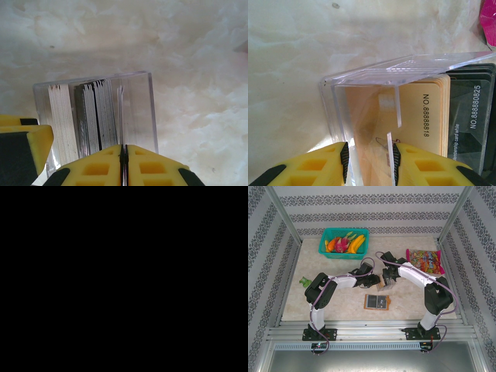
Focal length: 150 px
Hey, is the hand aimed at the upright credit cards seen at (97, 116) to within about 0.01 m? Answer: no
Guess how far the upright credit cards seen at (97, 116) is from the lens. Answer in meters. Use a full sentence. Answer: The scene depth at the upright credit cards seen at (97, 116) is 0.111 m.
